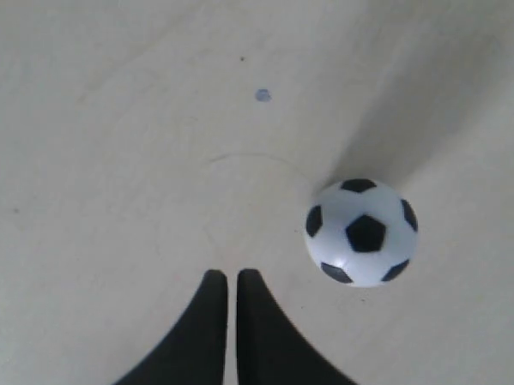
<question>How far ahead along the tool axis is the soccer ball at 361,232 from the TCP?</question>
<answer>Approx. 0.4 inches</answer>
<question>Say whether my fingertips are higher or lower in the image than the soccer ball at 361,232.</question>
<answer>Lower</answer>
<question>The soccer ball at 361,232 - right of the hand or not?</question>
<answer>Yep</answer>
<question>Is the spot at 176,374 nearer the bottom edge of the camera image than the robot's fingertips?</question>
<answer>Yep</answer>
